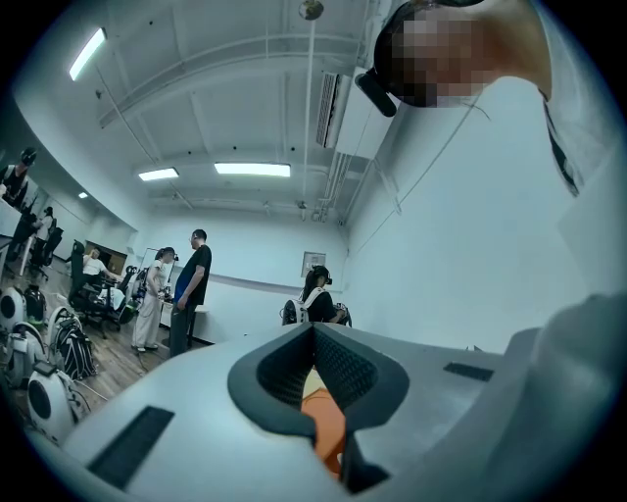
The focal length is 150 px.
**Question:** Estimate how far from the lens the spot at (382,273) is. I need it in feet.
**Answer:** 5.2 feet.

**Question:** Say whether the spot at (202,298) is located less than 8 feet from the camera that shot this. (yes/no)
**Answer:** Yes.

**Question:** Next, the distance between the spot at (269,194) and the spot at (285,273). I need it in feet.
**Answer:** 5.5 feet.

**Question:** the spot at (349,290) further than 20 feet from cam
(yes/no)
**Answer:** No.

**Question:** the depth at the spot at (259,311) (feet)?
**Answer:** 8.8 feet.

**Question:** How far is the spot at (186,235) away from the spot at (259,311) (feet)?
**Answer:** 8.3 feet.

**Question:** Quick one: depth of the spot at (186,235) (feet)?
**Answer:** 9.6 feet.

